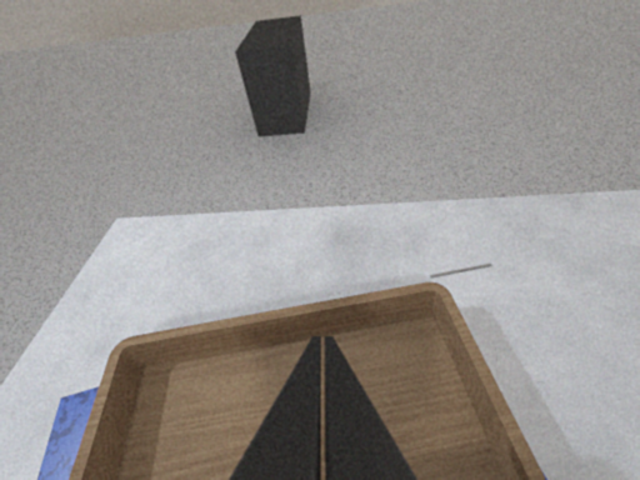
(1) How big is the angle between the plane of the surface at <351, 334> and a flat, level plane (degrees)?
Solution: 1
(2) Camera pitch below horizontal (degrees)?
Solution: 46
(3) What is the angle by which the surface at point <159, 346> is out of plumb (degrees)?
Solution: 1
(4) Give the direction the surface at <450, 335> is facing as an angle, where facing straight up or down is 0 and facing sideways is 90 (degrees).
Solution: 90
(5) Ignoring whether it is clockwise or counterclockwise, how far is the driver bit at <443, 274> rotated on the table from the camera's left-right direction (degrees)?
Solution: 9
